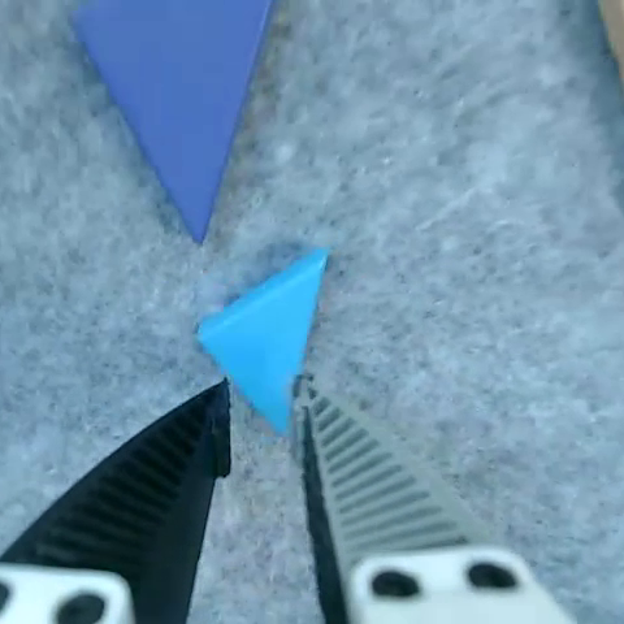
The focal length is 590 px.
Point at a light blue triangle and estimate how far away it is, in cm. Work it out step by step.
Position in the image: (268, 332)
Opposite edges: (204, 317), (305, 341)
Size in the image = √((305 - 204)² + (341 - 317)²) = 104 px
Physical size ≈ 2.4 cm
Depth = focal length · physical size / size in the image = 590 · 2.4 / 104 = 13.6 cm
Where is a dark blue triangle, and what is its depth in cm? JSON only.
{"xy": [181, 91], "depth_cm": 10.8}
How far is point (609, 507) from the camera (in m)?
0.160
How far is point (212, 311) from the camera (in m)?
0.137
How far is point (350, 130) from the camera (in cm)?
12.0
